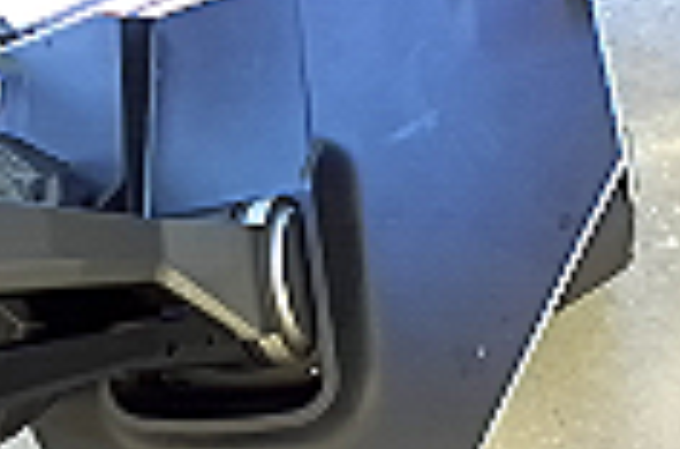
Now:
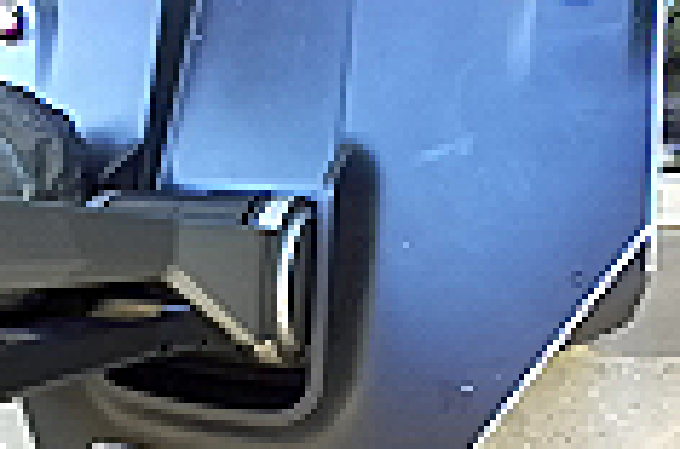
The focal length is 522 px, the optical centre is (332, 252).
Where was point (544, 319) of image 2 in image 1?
[541, 269]
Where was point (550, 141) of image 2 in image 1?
[509, 99]
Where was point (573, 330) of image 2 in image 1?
[573, 273]
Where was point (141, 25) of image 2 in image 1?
[104, 72]
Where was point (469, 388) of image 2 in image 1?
[482, 353]
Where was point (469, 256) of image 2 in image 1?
[455, 222]
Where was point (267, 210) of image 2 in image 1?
[250, 209]
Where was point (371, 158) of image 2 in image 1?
[343, 149]
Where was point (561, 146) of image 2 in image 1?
[521, 102]
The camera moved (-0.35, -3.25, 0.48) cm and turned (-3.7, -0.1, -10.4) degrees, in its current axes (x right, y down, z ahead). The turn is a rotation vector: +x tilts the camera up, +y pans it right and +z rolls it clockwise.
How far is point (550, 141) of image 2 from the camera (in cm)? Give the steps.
Match in image 1: (509, 99)
Lens distortion: small
Without the rotation = (509, 99) rotated by (3.7, 0.1, 10.4) degrees = (542, 97)
Parallax in y = 97 - 141 = -44 px
Pixels from centre = 97 - 252 = -155 px
Depth = (focal length · move down - pixels from centre · move ahead) / parallax = (522 · (-3.25) - (-155) · 0.48) / (-44) = (-1696.5 - (-74.4)) / (-44) = -1622.1 / (-44) = 36.9 cm
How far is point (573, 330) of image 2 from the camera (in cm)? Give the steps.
Match in image 1: (573, 273)
Lens distortion: small
Without the rotation = (573, 273) rotated by (3.7, 0.1, 10.4) degrees = (569, 283)
Parallax in y = 283 - 330 = -47 px
Pixels from centre = 283 - 252 = 31 px
Depth = (focal length · move down - pixels from centre · move ahead) / parallax = (522 · (-3.25) - 31 · 0.48) / (-47) = (-1696.5 - 14.88) / (-47) = -1711.38 / (-47) = 36.4 cm
